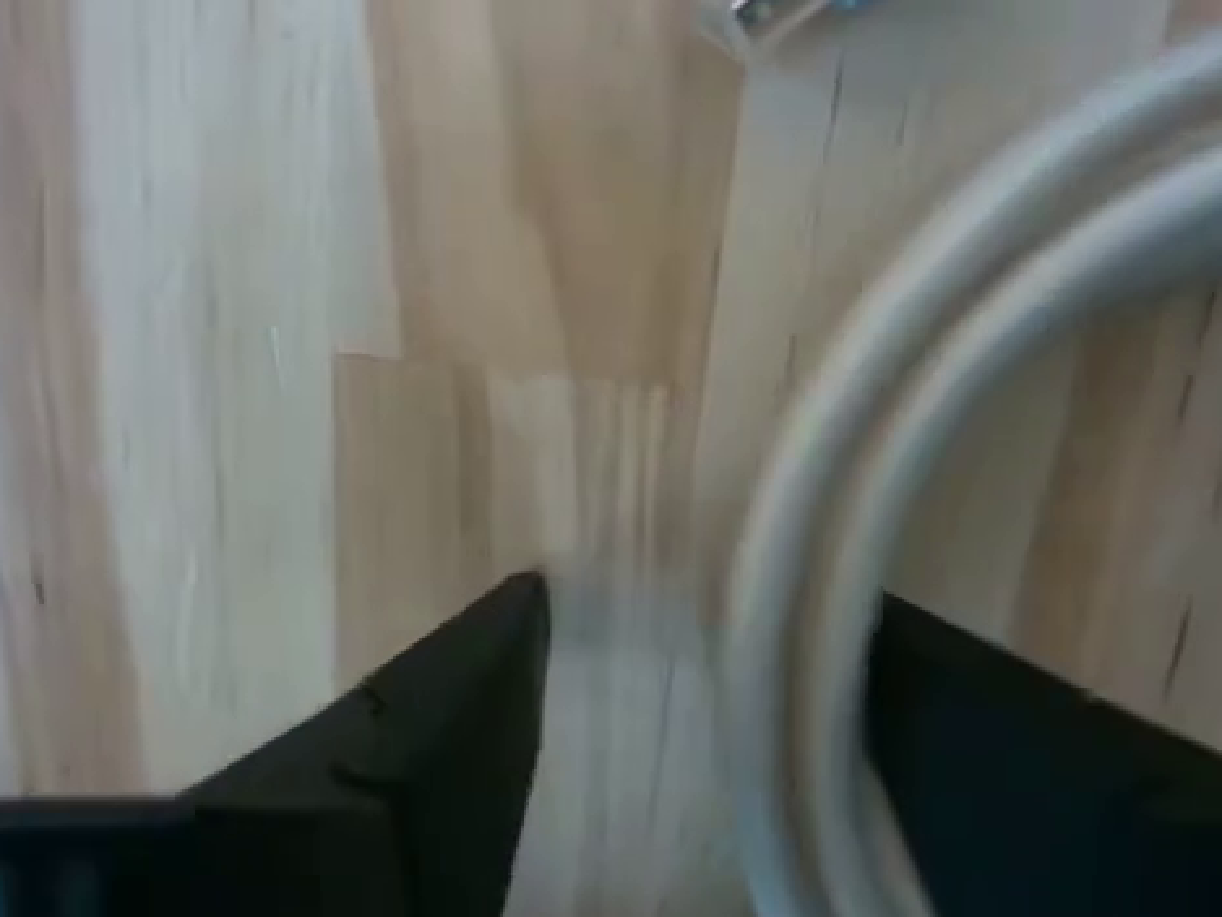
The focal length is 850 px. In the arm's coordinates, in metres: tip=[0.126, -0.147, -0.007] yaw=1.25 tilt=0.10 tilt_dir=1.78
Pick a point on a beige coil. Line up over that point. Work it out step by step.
Beige coil: pixel (806, 756)
Going straight down, the gripper lands at: (697, 623)
Error right in the picture ≈ 0.009 m
Error up in the picture ≈ -0.006 m
Picture right, in the arm's axes = (cos(yaw), sin(yaw)) = (cos(1.25), sin(1.25)) = (0.315, 0.949)
Picture up, in the arm's axes = (-sin(yaw), cos(yaw)) = (-0.949, 0.315)
Move = error right × picture right + error up × picture up = 0.009 × (0.315, 0.949) + (-0.006) × (-0.949, 0.315) = (0.009, 0.007) m
New position = tip + move = (0.126, -0.147) + (0.009, 0.007) = (0.135, -0.140) m
Length of the move = √(0.009² + 0.007²) = 0.011 m
Lined up before moving (within 0.02 m)? 0.011 < 0.02, so yes
